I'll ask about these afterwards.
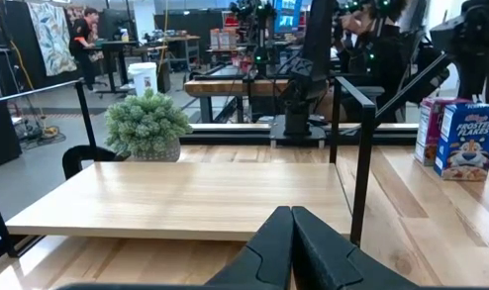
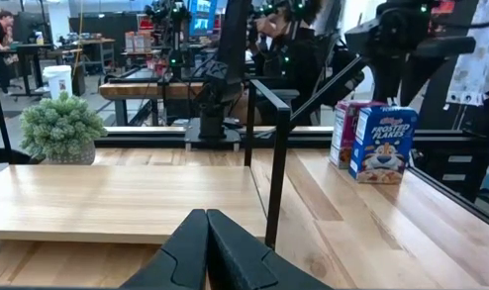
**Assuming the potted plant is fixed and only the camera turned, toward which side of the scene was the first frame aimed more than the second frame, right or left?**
left

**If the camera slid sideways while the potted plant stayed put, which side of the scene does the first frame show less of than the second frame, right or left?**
right

